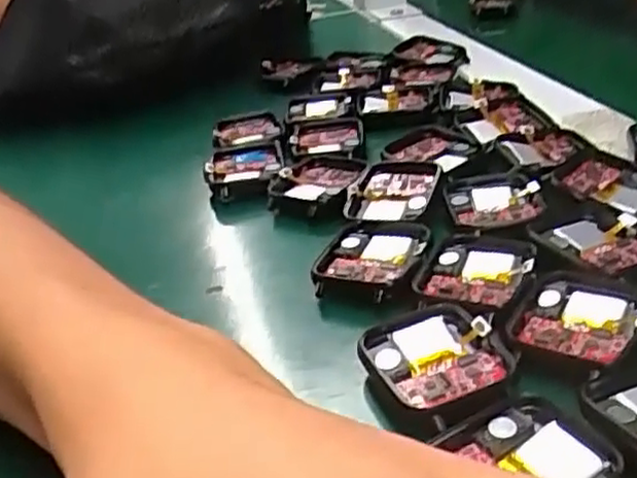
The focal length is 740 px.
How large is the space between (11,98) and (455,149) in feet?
0.97

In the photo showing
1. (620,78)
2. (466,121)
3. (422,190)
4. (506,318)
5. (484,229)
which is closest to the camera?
(506,318)

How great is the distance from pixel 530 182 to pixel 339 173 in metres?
0.09

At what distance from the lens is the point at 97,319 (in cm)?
18.3

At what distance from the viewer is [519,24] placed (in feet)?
4.92

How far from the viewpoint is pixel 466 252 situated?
26.5 centimetres

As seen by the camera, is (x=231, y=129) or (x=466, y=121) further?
(x=231, y=129)

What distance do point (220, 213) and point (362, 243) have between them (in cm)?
9.7

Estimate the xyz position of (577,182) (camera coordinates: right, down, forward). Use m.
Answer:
(0.104, -0.022, 0.292)

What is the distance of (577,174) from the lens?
0.30m

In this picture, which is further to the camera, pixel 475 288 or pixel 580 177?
pixel 580 177

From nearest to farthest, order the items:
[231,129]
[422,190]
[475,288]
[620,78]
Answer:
[475,288]
[422,190]
[231,129]
[620,78]

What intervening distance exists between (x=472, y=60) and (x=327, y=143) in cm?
15.6

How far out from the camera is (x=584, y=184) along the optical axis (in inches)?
11.48

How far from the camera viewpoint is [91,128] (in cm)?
46.9

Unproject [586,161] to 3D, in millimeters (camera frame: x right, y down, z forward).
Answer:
(111, -32, 302)

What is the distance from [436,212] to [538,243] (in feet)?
0.15

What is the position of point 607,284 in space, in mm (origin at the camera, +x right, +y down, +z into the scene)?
(93, 15, 233)

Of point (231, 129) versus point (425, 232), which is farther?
point (231, 129)

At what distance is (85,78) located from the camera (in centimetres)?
46.8

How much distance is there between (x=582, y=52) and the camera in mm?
1385

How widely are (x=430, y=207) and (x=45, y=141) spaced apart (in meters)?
0.30

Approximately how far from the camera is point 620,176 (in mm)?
298
